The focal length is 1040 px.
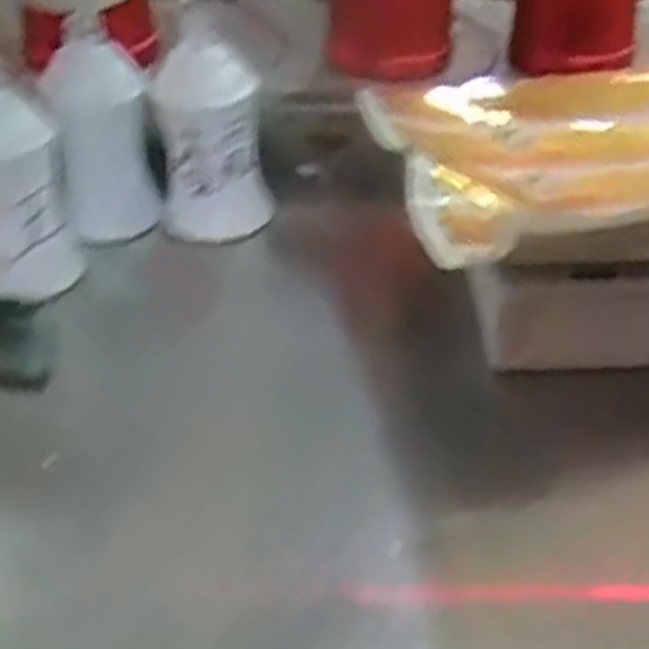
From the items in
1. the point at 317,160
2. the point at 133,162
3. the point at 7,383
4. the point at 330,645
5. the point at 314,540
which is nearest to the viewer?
the point at 330,645

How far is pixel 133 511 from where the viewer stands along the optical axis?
42.5 centimetres

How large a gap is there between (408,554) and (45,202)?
0.271m

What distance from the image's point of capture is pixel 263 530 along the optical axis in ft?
1.331

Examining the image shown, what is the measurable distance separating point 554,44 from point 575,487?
0.381 m

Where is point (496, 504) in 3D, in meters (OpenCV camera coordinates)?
(0.068, 0.071, 0.411)

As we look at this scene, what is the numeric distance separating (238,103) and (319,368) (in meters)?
0.164

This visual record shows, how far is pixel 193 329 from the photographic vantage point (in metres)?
0.530

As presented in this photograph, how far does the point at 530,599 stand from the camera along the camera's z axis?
37.1 centimetres

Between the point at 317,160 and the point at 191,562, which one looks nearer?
the point at 191,562

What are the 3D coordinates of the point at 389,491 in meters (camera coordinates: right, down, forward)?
(0.026, 0.067, 0.420)

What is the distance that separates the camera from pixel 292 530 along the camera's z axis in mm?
405

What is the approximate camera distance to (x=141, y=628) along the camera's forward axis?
0.371 m

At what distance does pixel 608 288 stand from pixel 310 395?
0.472 ft

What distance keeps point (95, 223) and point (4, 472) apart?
184mm

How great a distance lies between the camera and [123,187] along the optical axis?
0.593 m

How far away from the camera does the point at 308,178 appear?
2.171 ft

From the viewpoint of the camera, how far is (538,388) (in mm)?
470

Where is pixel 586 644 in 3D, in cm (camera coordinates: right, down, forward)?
(9.1, 11.1, 35.8)

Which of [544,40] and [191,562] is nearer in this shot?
[191,562]

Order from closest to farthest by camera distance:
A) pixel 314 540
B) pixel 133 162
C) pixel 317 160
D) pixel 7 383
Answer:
pixel 314 540 → pixel 7 383 → pixel 133 162 → pixel 317 160

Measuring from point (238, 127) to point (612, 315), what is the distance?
0.766 feet

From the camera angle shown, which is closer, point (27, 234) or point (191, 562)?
point (191, 562)
